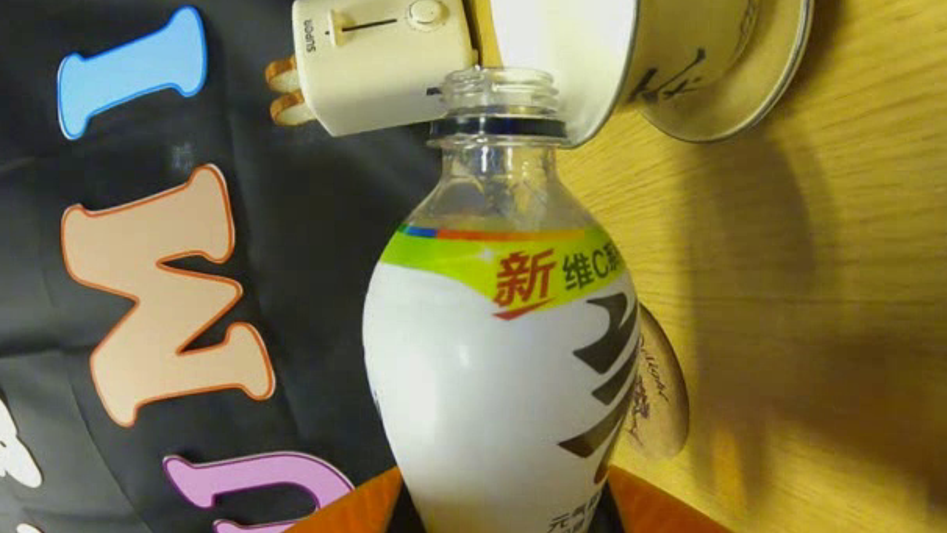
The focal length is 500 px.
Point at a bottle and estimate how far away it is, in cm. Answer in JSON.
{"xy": [499, 299], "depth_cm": 8.4}
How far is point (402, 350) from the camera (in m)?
0.087
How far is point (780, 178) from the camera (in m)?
0.115
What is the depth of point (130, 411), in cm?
57.6
